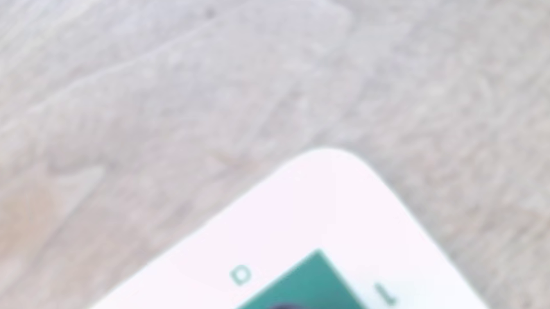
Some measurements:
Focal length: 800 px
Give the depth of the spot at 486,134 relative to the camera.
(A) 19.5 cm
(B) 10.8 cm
A
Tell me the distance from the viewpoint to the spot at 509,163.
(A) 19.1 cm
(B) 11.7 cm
A
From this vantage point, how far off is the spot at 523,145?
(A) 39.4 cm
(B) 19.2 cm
B
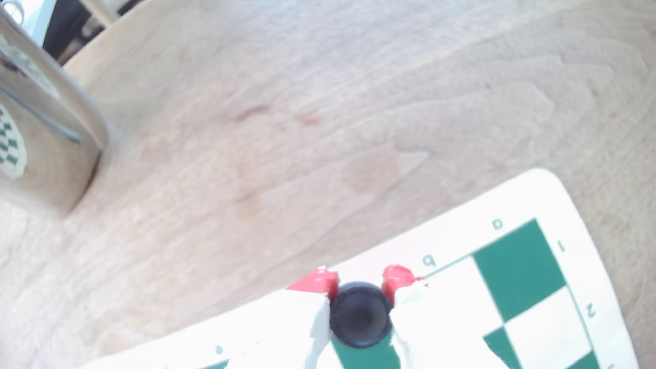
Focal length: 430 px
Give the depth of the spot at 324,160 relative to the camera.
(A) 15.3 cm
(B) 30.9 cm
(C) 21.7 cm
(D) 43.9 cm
C
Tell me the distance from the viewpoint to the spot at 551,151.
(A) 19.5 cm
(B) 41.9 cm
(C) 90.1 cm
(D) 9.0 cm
A
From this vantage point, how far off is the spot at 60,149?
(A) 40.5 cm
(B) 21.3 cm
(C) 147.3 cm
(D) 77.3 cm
B
